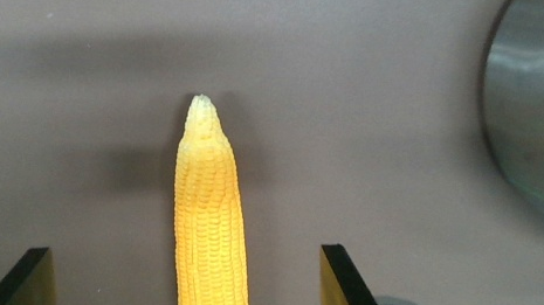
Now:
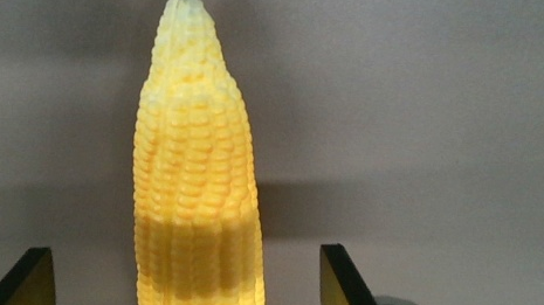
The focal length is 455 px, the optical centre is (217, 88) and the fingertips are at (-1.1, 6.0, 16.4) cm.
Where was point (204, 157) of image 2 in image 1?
[212, 176]
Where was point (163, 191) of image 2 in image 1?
[191, 194]
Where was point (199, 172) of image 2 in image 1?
[209, 184]
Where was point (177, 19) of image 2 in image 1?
[197, 109]
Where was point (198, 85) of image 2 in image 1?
[208, 141]
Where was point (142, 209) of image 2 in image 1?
[180, 205]
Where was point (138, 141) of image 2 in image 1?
[178, 169]
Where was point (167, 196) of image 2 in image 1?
[193, 197]
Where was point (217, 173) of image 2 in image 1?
[218, 184]
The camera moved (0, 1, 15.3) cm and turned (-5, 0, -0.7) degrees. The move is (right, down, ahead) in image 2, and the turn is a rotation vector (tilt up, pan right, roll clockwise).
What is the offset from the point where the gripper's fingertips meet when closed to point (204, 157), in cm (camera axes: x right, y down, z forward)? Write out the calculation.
Match in image 1: (212, 176)
Lens distortion: small, but the shift is too small to rely on once the turn is undone
Estimated depth: about 14.5 cm
Right of the camera = (x - centre x) * depth / focal length = (204 - 217) * 14.5 / 455 = -0.4 cm
Down from the camera = (y - centre y) * depth / focal length = (157 - 88) * 14.5 / 455 = 2.2 cm
From the fingertips = (right, down, depth) - fingertips = (-0.4, 2.2, 14.5) - (-1.1, 6.0, 16.4) = (0.7, -3.8, -1.9) cm
If I closed now, would that point be between the fingertips? no
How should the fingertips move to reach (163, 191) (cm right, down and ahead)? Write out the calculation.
Match in image 1: (191, 194)
Lens distortion: small
Without the rotation = (191, 194) rotated by (5, 0, 0.7) degrees = (190, 153)
Parallax in y = 153 - 191 = -38 px
Pixels from centre = 153 - 88 = 65 px
Depth = (focal length * move down - pixels from centre * move ahead) / parallax = (455 * 1 - 65 * 15.3) / (-38) = (455 - 994.5) / (-38) = -539.5 / (-38) = 14.2 cm
Right of the camera = (x - centre x) * depth / focal length = (163 - 217) * 14.2 / 455 = -1.7 cm
Down from the camera = (y - centre y) * depth / focal length = (191 - 88) * 14.2 / 455 = 3.2 cm
From the fingertips = (right, down, depth) - fingertips = (-1.7, 3.2, 14.2) - (-1.1, 6.0, 16.4) = (-0.6, -2.8, -2.2) cm
If I closed now, would that point be between the fingertips? no
